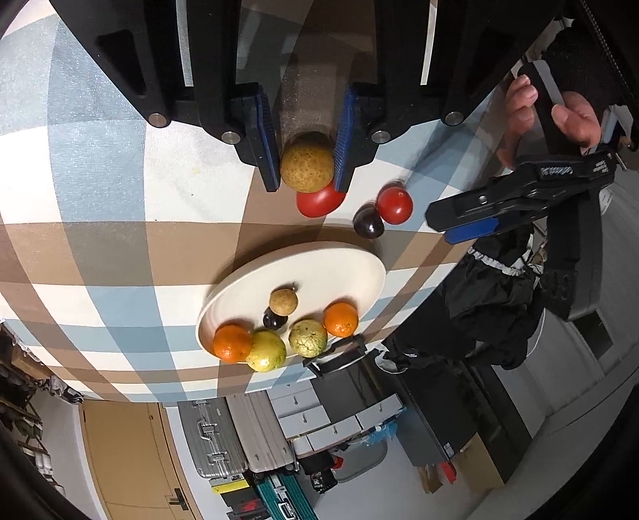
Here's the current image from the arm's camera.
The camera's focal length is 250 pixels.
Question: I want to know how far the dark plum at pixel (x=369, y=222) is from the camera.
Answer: 187 mm

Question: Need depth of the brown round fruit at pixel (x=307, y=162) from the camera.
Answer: 113 mm

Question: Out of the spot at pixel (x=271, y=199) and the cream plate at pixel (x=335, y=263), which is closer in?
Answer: the spot at pixel (x=271, y=199)

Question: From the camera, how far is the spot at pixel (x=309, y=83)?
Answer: 115 mm

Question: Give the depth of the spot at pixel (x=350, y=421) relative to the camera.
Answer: 1432 mm

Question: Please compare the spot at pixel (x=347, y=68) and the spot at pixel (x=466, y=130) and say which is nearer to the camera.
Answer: the spot at pixel (x=347, y=68)

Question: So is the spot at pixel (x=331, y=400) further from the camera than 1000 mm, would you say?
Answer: yes

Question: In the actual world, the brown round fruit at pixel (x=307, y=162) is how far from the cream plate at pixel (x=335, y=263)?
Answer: 135 mm

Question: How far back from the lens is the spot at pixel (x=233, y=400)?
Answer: 1379 mm

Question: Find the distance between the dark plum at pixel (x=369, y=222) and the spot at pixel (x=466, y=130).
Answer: 140 mm

